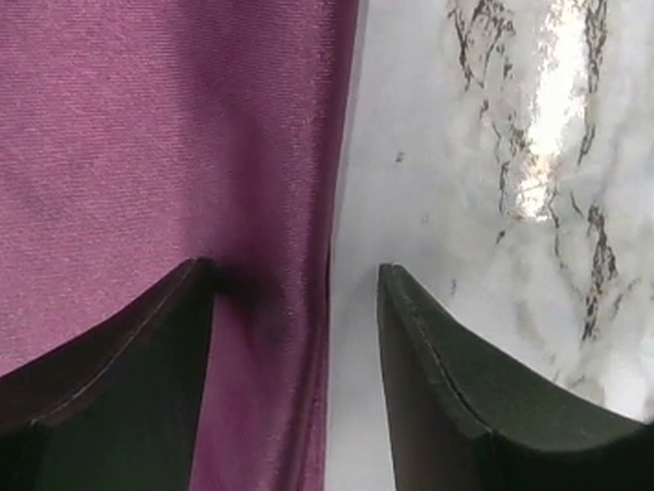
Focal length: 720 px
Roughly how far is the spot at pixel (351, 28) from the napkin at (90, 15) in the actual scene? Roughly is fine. 2 in
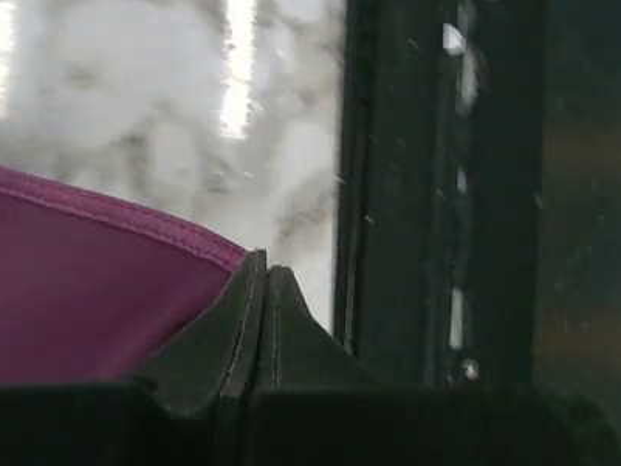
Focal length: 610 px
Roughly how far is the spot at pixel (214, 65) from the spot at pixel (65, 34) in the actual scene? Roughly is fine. 3 in
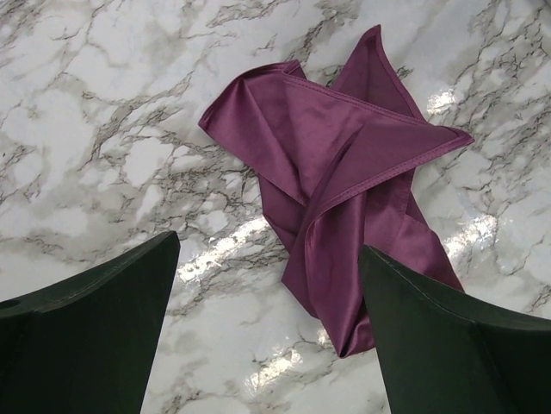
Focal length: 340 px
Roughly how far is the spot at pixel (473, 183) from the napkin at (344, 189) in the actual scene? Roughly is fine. 6 in
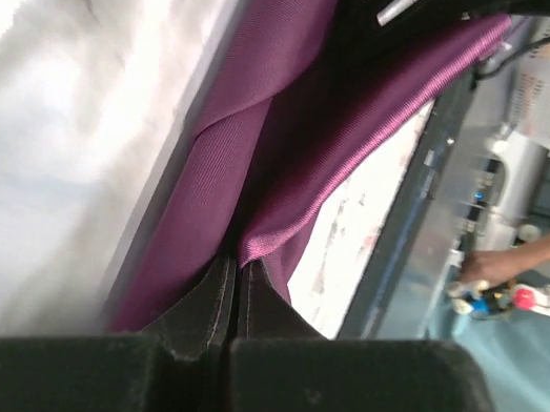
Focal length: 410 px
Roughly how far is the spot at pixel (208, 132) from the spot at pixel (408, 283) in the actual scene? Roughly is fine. 18 in
